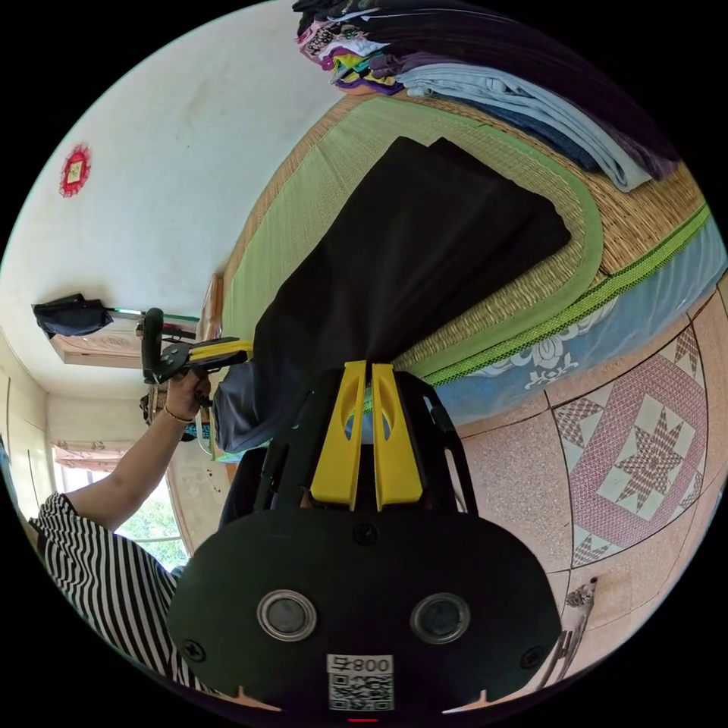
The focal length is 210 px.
* **measured depth of the point at x=353, y=539:** 0.04 m
* **measured depth of the point at x=484, y=431:** 0.72 m
* **measured depth of the point at x=522, y=341:** 0.14 m
* **measured depth of the point at x=505, y=318:** 0.15 m
* **measured depth of the point at x=471, y=439:** 0.75 m
